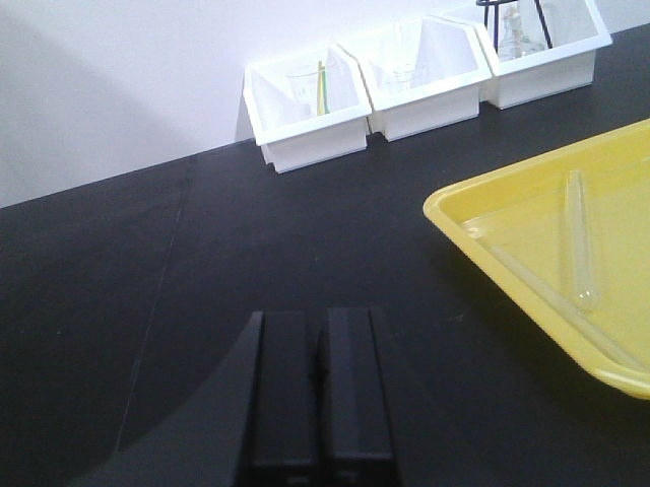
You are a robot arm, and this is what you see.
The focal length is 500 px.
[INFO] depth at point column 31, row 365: 42 cm
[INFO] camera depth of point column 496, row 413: 27 cm
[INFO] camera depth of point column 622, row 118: 56 cm
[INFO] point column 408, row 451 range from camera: 7 cm
